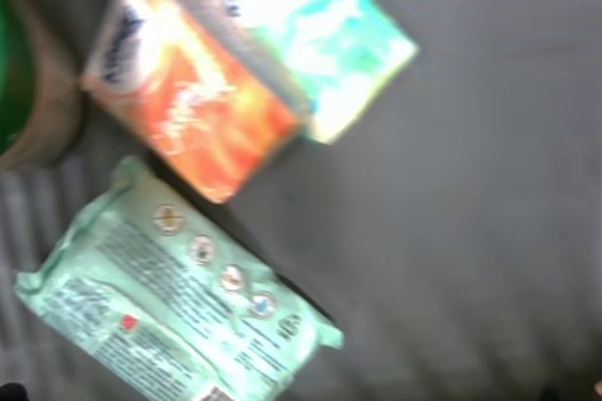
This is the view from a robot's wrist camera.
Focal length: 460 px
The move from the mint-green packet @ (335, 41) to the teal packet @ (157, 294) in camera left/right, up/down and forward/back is 2.9 inches to the left, 4.0 inches down and 0.4 inches forward.
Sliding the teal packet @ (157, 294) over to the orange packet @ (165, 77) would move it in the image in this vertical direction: up.
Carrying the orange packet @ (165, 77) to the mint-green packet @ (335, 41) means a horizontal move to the right in the frame.
